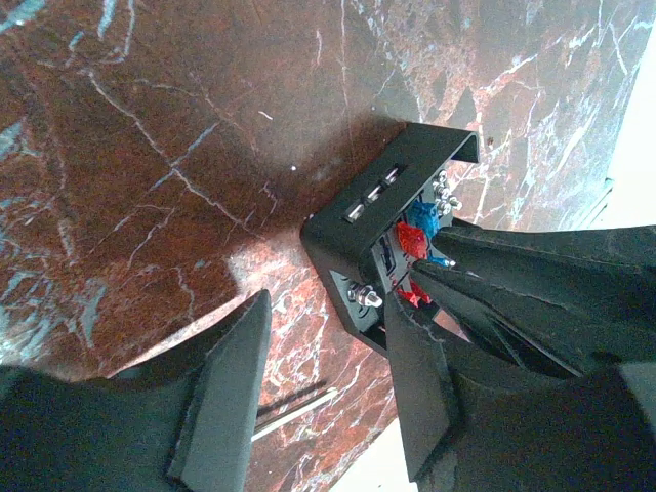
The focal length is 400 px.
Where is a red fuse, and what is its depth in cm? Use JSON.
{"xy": [413, 240], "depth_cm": 17.1}
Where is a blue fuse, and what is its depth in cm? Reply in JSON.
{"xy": [422, 214], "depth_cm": 17.4}
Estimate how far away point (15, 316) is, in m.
0.102
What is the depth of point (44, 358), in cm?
11.1
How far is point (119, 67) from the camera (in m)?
0.100
